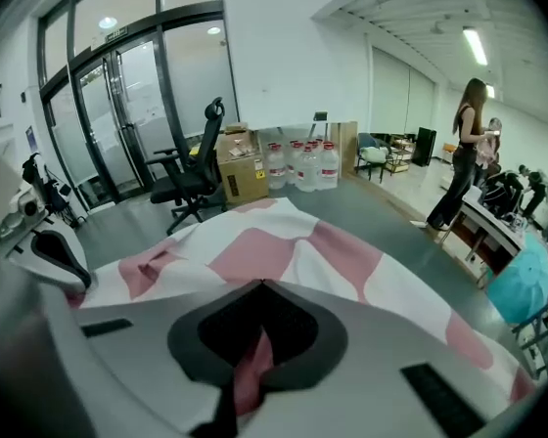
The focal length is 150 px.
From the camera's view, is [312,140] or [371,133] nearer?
[312,140]

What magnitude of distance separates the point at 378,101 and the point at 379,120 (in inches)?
16.69

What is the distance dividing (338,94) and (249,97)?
1.425 meters

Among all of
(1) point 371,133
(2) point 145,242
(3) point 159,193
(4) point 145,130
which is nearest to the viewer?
(3) point 159,193

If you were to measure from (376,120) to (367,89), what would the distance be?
2.629ft

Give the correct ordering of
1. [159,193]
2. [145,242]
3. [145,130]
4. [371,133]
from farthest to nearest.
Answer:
[371,133]
[145,130]
[145,242]
[159,193]

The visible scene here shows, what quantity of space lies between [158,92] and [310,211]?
2605 millimetres

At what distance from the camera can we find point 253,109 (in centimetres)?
168.2

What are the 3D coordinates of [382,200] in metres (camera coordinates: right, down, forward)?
(1.289, -0.198, 1.542)

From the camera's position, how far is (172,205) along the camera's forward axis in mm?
1677

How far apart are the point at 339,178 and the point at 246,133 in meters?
1.374

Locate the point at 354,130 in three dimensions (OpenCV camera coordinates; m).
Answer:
(1.474, -1.563, 2.218)

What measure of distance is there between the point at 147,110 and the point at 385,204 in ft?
11.155

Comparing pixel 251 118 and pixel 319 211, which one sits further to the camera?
pixel 251 118

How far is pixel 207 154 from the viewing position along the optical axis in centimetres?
103.5

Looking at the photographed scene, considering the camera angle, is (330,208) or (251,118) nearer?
(330,208)

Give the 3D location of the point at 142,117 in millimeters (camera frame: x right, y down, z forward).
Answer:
(-1926, -1467, 1403)

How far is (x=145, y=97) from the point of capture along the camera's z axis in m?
1.246

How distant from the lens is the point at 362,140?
7.306ft

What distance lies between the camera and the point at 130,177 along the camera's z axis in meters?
1.803

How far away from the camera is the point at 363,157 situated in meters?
2.171

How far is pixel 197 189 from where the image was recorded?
1130 mm

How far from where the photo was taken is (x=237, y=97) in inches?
61.67
